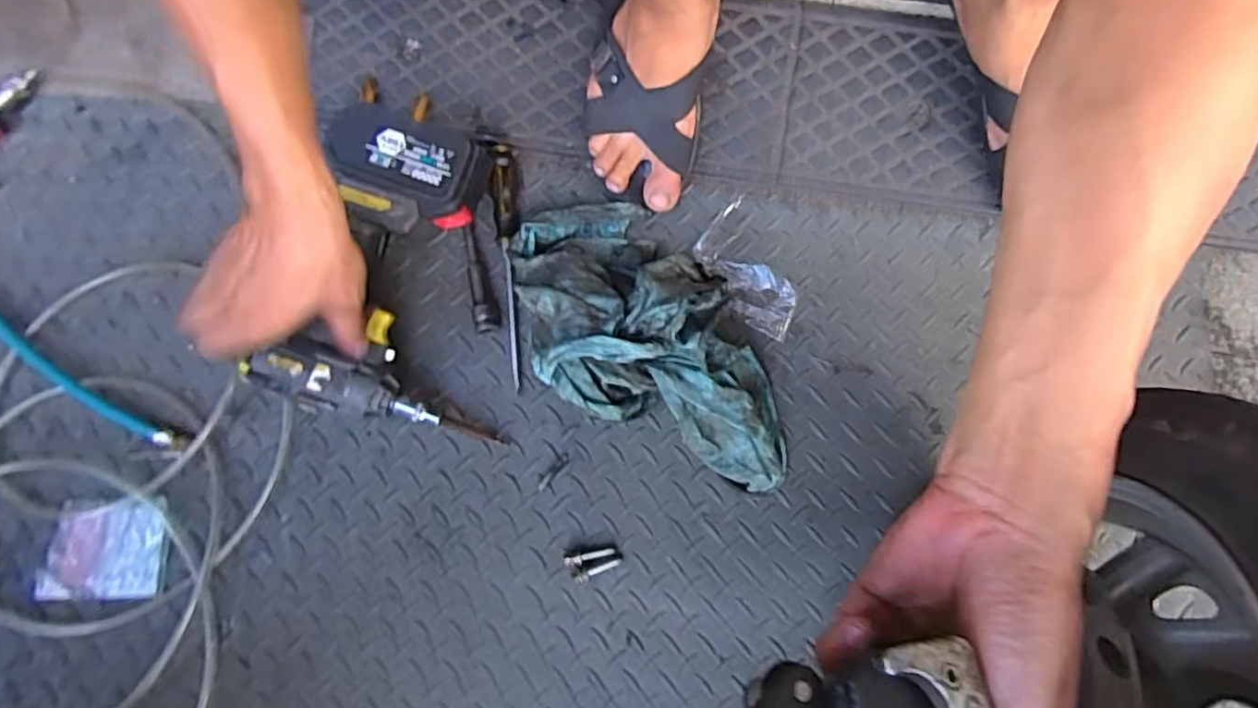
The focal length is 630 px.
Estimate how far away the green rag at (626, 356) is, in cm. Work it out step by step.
Edge pixels: (517, 230), (787, 471)
True span across the view ≈ 30.9 cm
Span in the image = sqrt((787 - 517)^2 + (471 - 230)^2) = 362 px
Distance = focal length * true span / span in the image = 630 * 30.9 / 362 = 53.8 cm
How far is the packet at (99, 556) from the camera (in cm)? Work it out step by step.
Edge pixels: (46, 550), (167, 549)
True span across the view ≈ 10.5 cm
Span in the image = sqrt((167 - 46)^2 + (550 - 549)^2) = 121 px
Distance = focal length * true span / span in the image = 630 * 10.5 / 121 = 54.7 cm
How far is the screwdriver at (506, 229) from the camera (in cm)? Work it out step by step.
Edge pixels: (510, 147), (514, 389)
True span across the view ≈ 23.3 cm
Span in the image = sqrt((514 - 510)^2 + (389 - 147)^2) = 242 px
Distance = focal length * true span / span in the image = 630 * 23.3 / 242 = 60.7 cm
